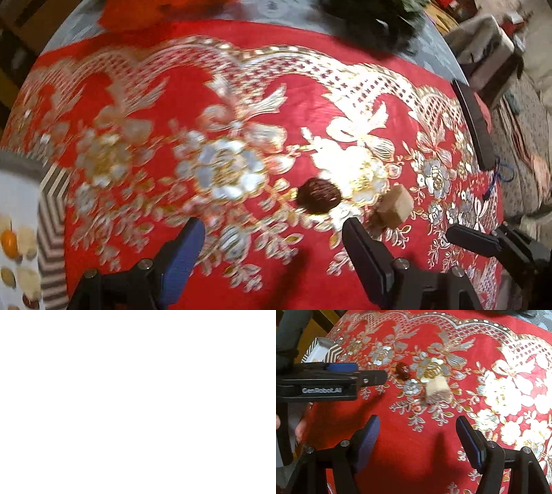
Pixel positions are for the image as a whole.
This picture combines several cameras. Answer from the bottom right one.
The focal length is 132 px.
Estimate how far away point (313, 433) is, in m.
0.226
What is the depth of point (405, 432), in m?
0.167
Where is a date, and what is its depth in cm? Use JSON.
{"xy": [403, 370], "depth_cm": 19.3}
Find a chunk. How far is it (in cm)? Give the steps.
Location: (438, 390)
Opposite edges: (425, 391), (448, 386)
Span in pixels = sqrt((448 - 425)^2 + (391 - 386)^2) = 24 px
True span: about 2.9 cm
Depth = focal length * true span / span in pixels = 132 * 2.9 / 24 = 16.0 cm
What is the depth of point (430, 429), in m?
0.159
